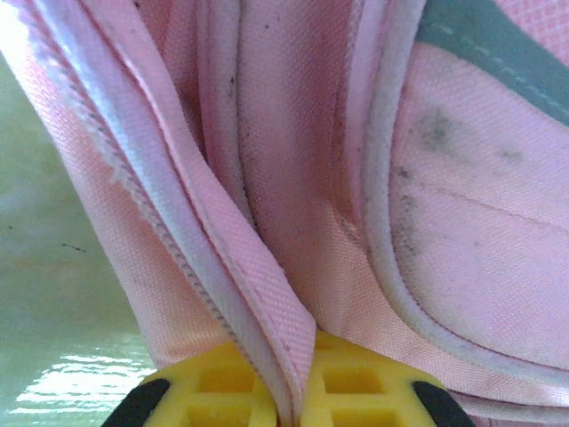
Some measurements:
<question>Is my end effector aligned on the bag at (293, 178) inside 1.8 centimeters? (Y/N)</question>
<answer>N</answer>
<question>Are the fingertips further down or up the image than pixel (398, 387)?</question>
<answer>up</answer>
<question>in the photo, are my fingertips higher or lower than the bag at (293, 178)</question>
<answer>lower</answer>
